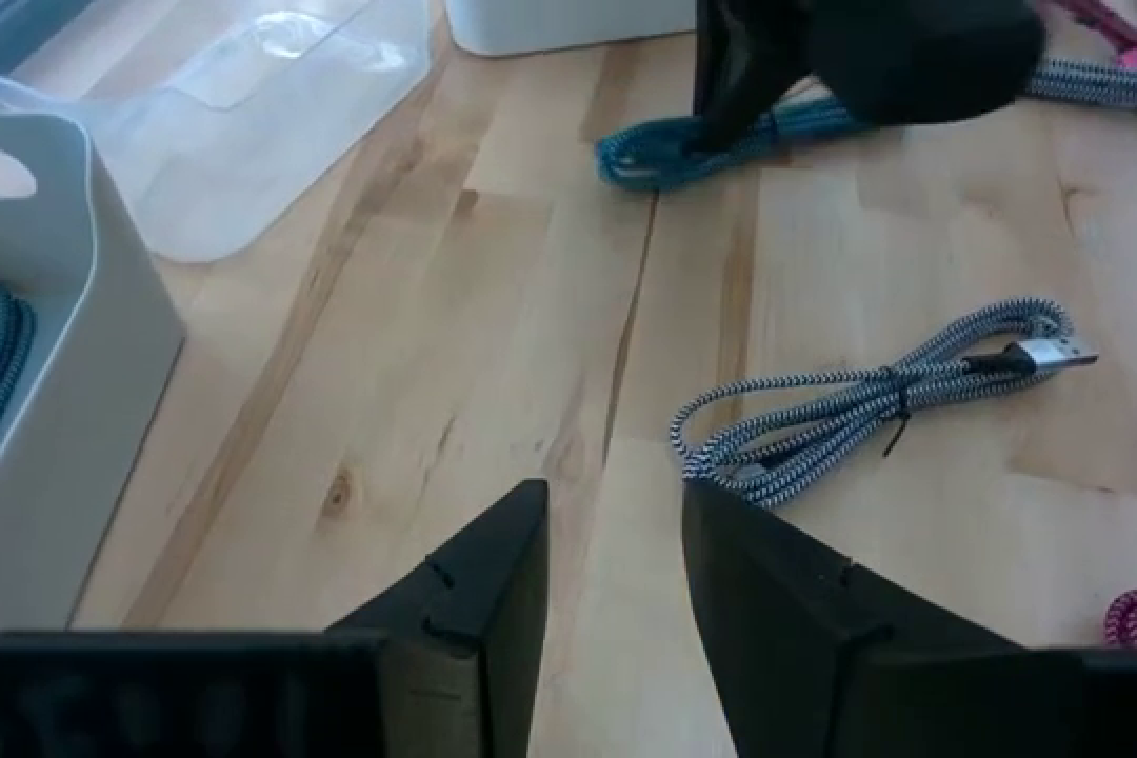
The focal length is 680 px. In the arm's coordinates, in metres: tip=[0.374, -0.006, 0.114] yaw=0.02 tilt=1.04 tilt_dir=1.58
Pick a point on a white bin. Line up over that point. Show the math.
White bin: at (245, 85)
Going straight down, the gripper lands at: (579, 689)
Gap right in the image ~ -0.168 m
Gap up in the image ~ 0.293 m
Image right, in the arm's axes = (cos(yaw), sin(yaw)) = (cos(0.02), sin(0.02)) = (1.000, 0.020)
Image up, in the arm's axes = (-sin(yaw), cos(yaw)) = (-0.020, 1.000)
Move = gap right * image right + gap up * image up = -0.168 * (1.000, 0.020) + 0.293 * (-0.020, 1.000) = (-0.174, 0.290) m
Target = tip + move = (0.374, -0.006) + (-0.174, 0.290) = (0.200, 0.284) m
Length of the move = sqrt((-0.174)**2 + 0.290**2) = 0.338 m
Lined up already (within 0.02 m)? 0.338 >= 0.02, so no
